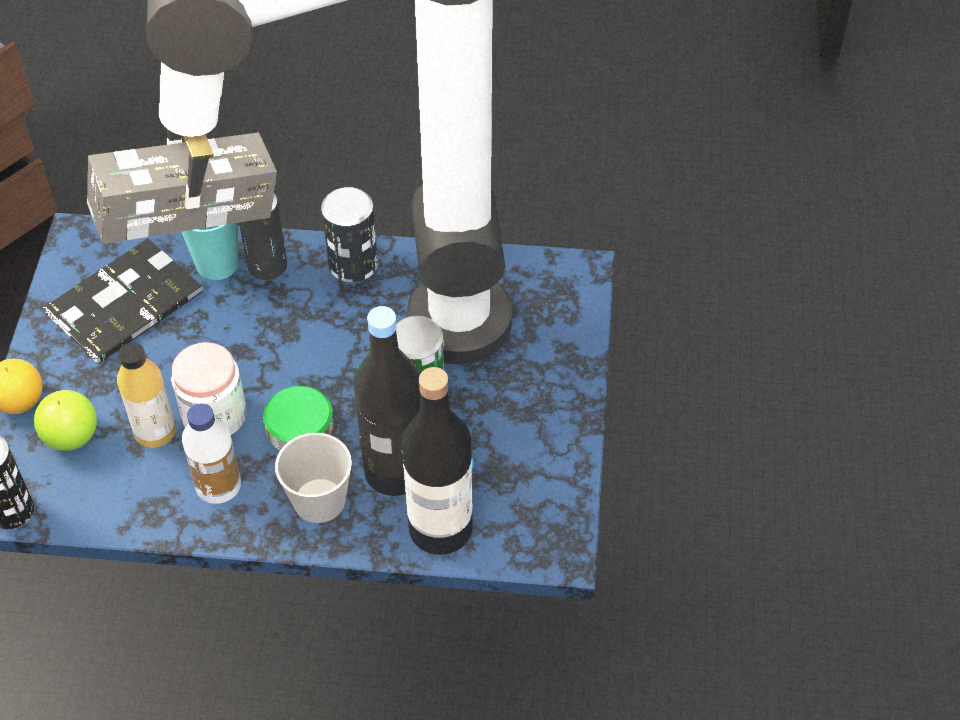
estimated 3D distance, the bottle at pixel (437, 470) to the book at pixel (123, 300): 0.6 meters
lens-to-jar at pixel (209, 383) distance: 1.9 meters
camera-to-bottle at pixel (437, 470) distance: 1.7 meters
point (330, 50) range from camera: 3.3 meters
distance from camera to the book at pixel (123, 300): 2.1 meters
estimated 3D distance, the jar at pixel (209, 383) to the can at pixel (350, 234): 0.3 meters
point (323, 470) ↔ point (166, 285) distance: 0.4 meters
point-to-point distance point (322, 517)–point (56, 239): 0.6 meters
